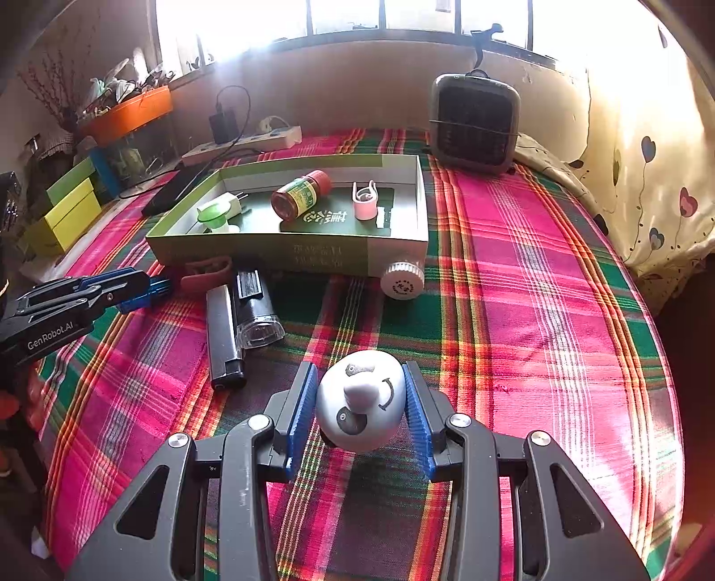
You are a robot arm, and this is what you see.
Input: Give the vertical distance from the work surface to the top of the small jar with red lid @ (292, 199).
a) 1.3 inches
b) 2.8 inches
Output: a) 1.3 inches
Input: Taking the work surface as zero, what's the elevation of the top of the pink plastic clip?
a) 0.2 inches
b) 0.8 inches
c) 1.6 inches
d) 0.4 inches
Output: b) 0.8 inches
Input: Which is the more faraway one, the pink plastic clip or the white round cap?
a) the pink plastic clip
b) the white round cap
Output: a) the pink plastic clip
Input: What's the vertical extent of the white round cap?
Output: 1.0 inches
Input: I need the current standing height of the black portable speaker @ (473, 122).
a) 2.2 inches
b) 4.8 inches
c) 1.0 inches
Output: b) 4.8 inches
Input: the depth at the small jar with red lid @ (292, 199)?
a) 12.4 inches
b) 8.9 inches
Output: b) 8.9 inches
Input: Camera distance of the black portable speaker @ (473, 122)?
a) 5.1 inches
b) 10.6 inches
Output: b) 10.6 inches
